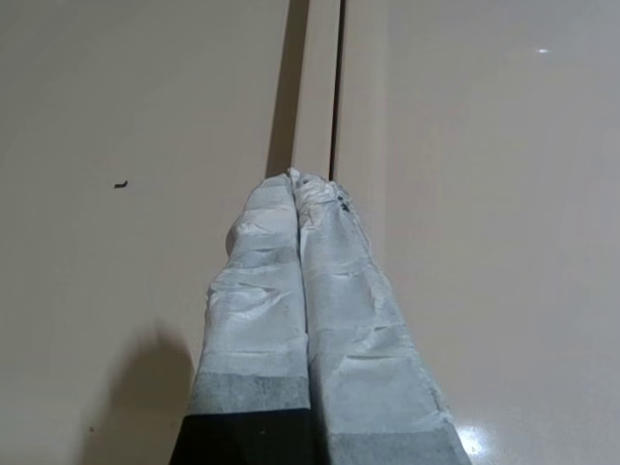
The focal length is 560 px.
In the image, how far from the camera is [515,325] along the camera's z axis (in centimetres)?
22.5

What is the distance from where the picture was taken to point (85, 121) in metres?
0.254

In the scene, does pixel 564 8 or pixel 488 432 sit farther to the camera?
pixel 564 8

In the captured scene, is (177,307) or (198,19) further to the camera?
(198,19)

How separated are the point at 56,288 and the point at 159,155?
74 millimetres

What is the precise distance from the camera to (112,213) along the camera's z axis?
0.232m

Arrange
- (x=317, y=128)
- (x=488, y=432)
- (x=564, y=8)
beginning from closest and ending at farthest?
(x=488, y=432) → (x=317, y=128) → (x=564, y=8)

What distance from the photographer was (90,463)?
0.610 feet

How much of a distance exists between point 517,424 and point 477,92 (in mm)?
155

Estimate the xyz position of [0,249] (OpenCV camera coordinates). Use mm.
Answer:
(-128, 7, 220)

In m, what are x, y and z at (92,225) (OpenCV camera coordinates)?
(-0.092, -0.003, 0.229)

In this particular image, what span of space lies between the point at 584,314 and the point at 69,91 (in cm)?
24.7

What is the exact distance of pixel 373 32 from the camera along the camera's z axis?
291mm

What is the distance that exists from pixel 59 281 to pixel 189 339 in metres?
0.059

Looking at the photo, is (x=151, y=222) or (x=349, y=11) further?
(x=349, y=11)

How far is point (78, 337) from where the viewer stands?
206 millimetres

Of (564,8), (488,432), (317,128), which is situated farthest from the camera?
(564,8)

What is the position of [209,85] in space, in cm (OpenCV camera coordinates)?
(-5.0, -7.2, 27.0)

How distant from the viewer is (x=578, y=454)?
20.4cm

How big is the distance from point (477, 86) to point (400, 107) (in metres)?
0.042

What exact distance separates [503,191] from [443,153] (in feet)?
0.100

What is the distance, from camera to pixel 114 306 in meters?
0.214

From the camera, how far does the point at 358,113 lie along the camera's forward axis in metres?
0.264
